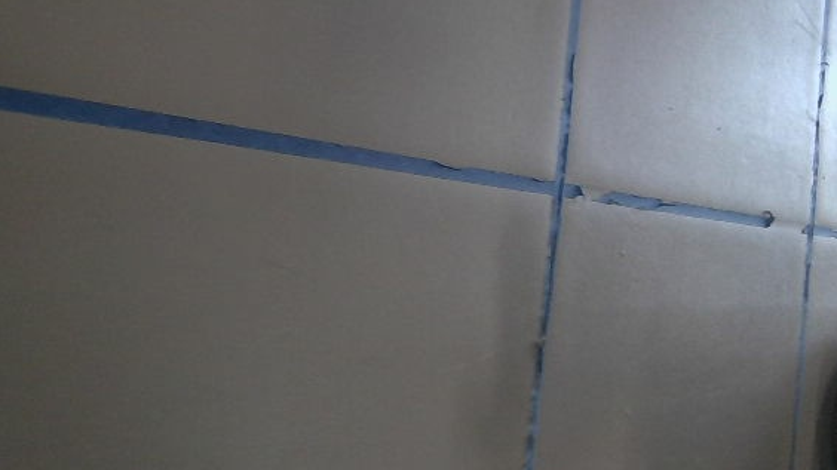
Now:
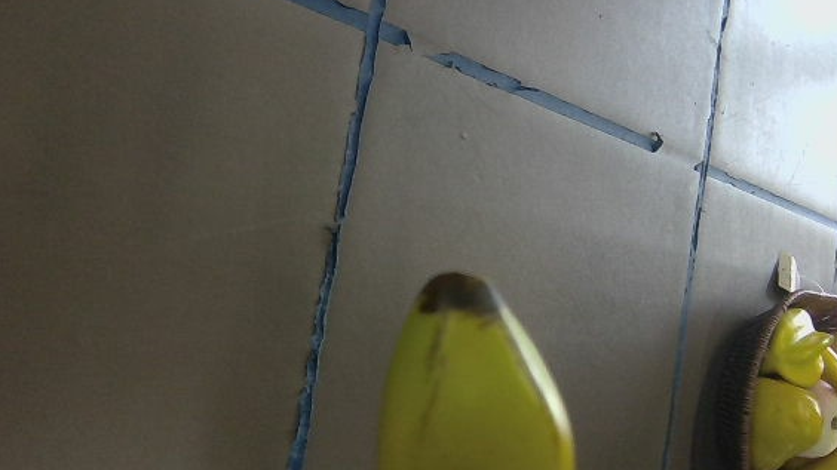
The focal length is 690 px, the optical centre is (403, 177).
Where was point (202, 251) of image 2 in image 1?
[462, 378]
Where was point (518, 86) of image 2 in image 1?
[660, 204]
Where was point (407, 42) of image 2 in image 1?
[580, 193]
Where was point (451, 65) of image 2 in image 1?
[612, 202]
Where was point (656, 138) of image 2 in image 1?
[769, 215]
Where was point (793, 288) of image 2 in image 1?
out of view
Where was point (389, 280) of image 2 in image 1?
[577, 375]
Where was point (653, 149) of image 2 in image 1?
[767, 224]
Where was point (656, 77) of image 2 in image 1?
[766, 165]
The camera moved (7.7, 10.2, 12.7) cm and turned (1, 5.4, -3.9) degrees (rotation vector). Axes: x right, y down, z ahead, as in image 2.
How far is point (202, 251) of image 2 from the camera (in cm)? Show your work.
Same point in image 1: (462, 378)
Lens distortion: small
With the camera's turn undone = (462, 378) rotated by (-1, -5.4, 3.9) degrees = (383, 392)
Disparity in x = 383 - 202 = 181 px
Pixels from centre = 383 - 403 = -20 px
Depth = (focal length * move right - pixels from centre * move ahead) / disparity = (690 * 7.7 - (-20) * 12.7) / 181 = (5313 - (-254)) / 181 = 5567 / 181 = 30.8 cm
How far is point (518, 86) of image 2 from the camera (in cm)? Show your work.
Same point in image 1: (660, 204)
Lens distortion: small
With the camera's turn undone = (660, 204) rotated by (-1, -5.4, 3.9) degrees = (586, 230)
Disparity in y = 230 - 86 = 144 px
Pixels from centre = 230 - 177 = 53 px
Depth = (focal length * move down - pixels from centre * move ahead) / disparity = (690 * 10.2 - 53 * 12.7) / 144 = (7038 - 673.1) / 144 = 6364.9 / 144 = 44.2 cm
